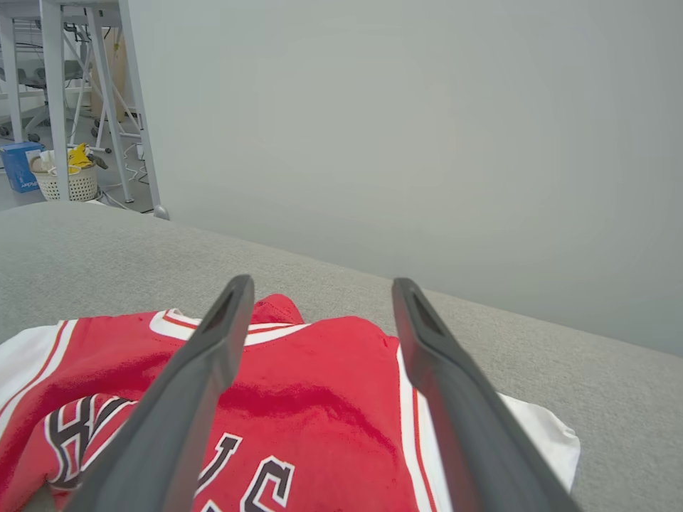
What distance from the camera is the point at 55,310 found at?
0.294 meters

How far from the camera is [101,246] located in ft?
1.321

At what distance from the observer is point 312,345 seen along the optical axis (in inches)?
9.48

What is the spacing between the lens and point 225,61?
0.594 meters

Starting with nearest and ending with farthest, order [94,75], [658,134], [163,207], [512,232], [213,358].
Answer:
[213,358] → [658,134] → [512,232] → [163,207] → [94,75]

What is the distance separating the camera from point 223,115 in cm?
64.6

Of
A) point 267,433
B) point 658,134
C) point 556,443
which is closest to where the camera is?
point 267,433

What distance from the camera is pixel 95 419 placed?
180 mm

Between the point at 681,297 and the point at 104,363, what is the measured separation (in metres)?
0.688

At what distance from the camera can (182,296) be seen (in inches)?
13.10

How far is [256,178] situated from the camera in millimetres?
681

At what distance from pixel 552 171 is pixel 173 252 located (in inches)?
20.07

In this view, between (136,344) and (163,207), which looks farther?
(163,207)

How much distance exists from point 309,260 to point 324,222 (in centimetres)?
22.6

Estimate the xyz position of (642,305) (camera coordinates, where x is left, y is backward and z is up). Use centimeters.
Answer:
(-43.3, -53.0, -7.1)

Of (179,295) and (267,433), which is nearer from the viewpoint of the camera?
(267,433)

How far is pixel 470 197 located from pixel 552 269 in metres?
0.164

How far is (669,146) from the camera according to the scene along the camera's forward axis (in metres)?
0.438

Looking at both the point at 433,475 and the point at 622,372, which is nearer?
the point at 433,475

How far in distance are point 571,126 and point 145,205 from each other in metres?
1.461

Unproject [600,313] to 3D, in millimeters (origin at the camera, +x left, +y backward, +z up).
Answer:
(-392, -556, -88)

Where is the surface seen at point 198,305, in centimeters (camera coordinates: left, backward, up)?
(13.7, -32.3, -4.7)

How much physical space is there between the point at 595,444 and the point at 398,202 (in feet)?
1.362
